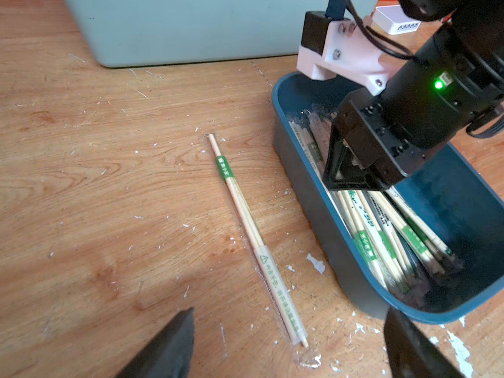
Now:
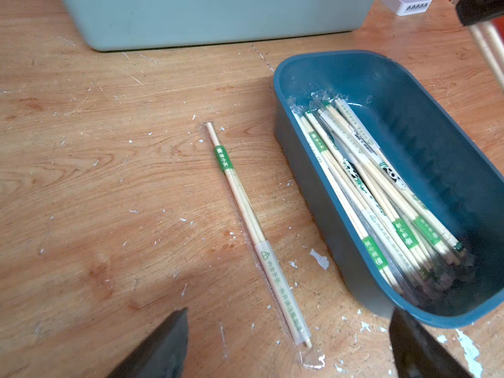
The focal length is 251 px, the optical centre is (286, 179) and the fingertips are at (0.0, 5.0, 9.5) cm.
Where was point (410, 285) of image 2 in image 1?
[401, 285]
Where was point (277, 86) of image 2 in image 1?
[275, 101]
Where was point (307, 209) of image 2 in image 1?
[304, 216]
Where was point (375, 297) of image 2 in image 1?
[369, 298]
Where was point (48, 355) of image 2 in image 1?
[56, 353]
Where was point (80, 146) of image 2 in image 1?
[89, 155]
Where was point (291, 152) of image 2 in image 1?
[289, 162]
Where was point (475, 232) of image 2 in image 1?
[464, 237]
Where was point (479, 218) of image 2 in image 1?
[467, 224]
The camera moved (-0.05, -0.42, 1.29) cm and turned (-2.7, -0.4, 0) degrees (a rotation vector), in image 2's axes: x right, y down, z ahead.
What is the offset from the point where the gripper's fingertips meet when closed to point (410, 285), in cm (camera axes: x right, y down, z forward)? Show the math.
Same point in image 1: (401, 285)
Lens distortion: small, but non-square pixels can throw off triangulation
Estimated depth: about 21.0 cm
Right of the camera: about 10.4 cm
Down from the camera: about 8.3 cm
From the fingertips = (right, down, depth) - fingertips = (10.4, 8.3, 21.0) - (0.0, 5.0, 9.5) = (10.4, 3.3, 11.5) cm
Between the fingers? no
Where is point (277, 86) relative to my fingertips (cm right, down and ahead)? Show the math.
Same point in image 1: (275, 101)
Lens distortion: small
Corrected for the turn = (275, 101) rotated by (2.7, 0.4, 0) degrees = (277, 88)
Shift in y = 88 - 86 = 2 px, too small to triangulate
Estimated depth: about 22.0 cm
Right of the camera: about -0.8 cm
Down from the camera: about -7.6 cm
From the fingertips = (right, down, depth) - fingertips = (-0.8, -7.6, 22.0) - (0.0, 5.0, 9.5) = (-0.8, -12.6, 12.5) cm
Between the fingers? no
